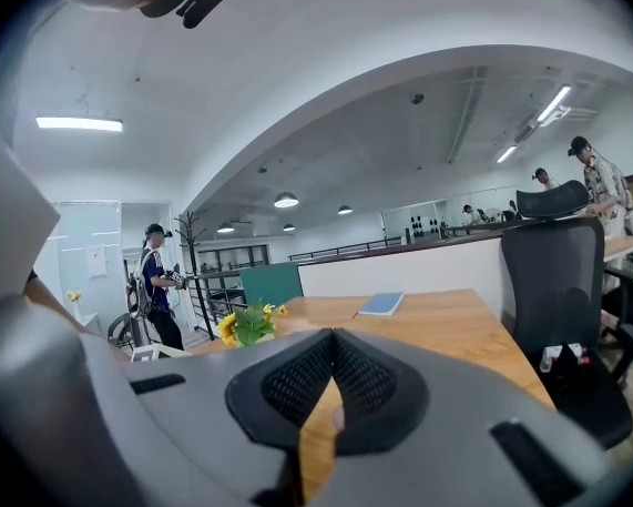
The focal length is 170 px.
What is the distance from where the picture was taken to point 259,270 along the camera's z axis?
1287 mm

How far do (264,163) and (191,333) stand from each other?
3763mm

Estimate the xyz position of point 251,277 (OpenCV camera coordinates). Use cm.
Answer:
(-55.0, 20.6, 136.6)

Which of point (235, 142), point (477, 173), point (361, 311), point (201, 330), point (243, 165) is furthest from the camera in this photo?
point (477, 173)

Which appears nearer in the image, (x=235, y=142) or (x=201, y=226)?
(x=235, y=142)

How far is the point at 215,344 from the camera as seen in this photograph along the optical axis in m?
0.547

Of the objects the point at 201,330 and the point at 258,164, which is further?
the point at 258,164

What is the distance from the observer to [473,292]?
0.526m

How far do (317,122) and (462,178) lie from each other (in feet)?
14.562

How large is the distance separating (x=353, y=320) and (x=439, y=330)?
0.312 meters

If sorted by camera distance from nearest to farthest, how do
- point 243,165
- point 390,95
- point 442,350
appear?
1. point 442,350
2. point 243,165
3. point 390,95

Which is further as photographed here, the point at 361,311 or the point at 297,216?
the point at 297,216

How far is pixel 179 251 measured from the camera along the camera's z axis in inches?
100.21

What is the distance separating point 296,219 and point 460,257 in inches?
207.14

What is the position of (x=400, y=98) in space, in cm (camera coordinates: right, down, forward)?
(138.9, -267.6, 199.1)

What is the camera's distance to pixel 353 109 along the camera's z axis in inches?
91.29

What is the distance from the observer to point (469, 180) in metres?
3.507

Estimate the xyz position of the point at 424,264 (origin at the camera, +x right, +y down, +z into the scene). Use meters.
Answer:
(0.494, 0.055, 0.680)

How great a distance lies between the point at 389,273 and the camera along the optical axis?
77.4 centimetres

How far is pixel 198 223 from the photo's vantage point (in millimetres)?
4635

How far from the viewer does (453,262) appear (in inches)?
23.74

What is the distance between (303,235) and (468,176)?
18.450 feet

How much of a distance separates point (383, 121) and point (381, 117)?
135mm
